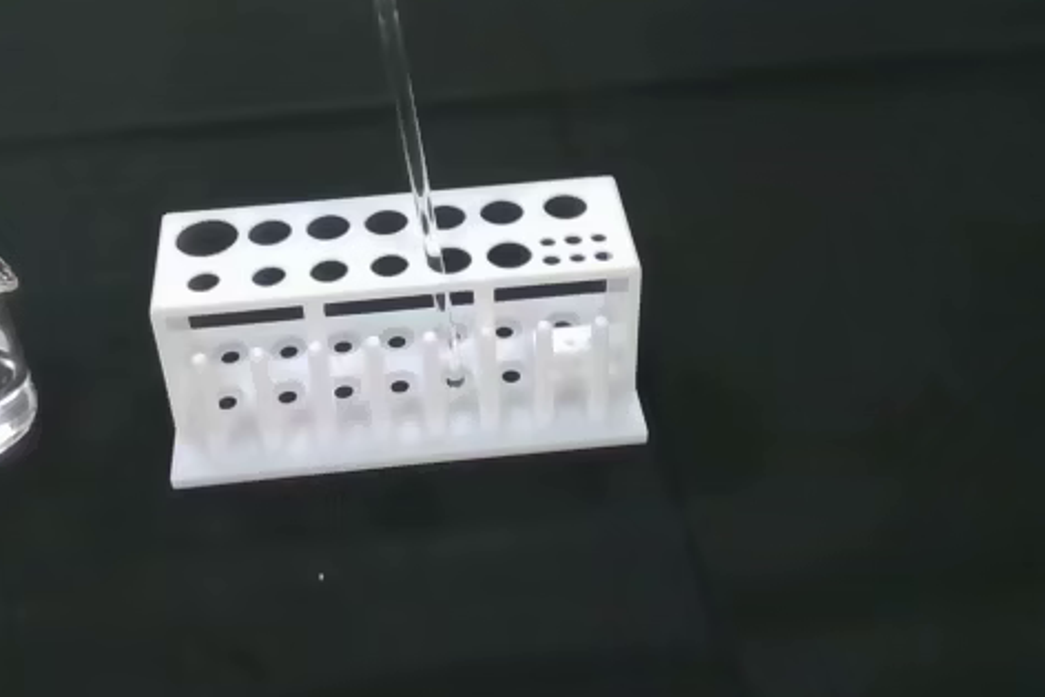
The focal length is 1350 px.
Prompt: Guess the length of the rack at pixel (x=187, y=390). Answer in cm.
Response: 22.7 centimetres

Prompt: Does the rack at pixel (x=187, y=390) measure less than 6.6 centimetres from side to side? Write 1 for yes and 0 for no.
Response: 0

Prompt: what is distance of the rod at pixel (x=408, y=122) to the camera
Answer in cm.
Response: 58.6 centimetres

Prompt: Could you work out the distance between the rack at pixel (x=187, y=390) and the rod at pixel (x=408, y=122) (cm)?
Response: 17.5 centimetres

